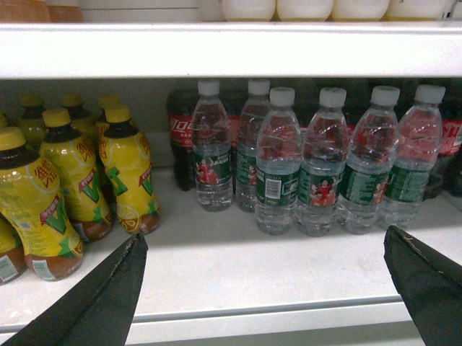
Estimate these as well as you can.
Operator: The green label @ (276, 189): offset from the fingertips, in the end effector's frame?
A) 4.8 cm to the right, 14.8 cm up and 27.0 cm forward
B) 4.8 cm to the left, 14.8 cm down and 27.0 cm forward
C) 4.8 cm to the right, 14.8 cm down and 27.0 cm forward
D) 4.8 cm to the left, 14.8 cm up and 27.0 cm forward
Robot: C) 4.8 cm to the right, 14.8 cm down and 27.0 cm forward
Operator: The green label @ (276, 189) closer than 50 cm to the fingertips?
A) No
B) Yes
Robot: B) Yes
